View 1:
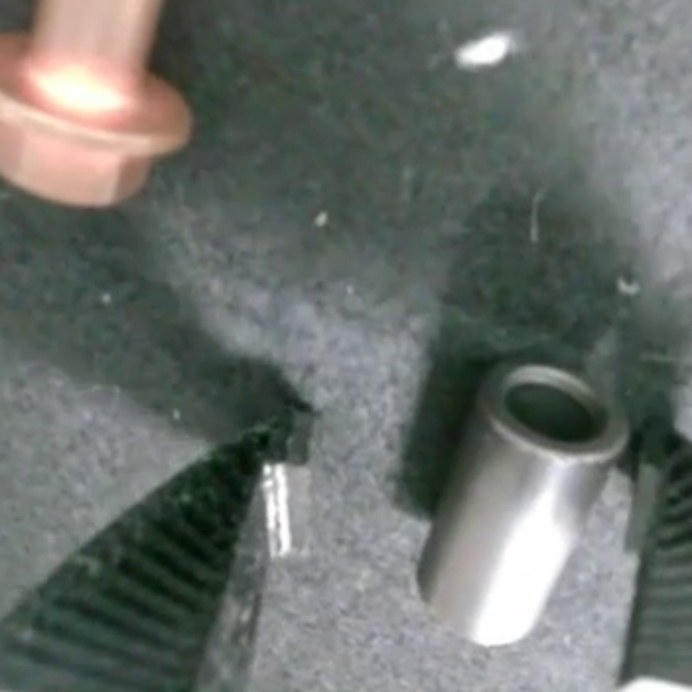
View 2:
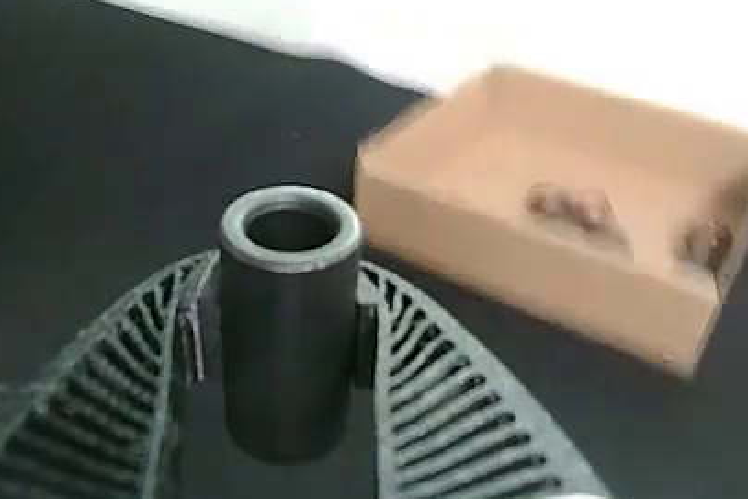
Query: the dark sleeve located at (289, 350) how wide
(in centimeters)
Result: 1.9
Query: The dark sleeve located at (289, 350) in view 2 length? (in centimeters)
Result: 4.1
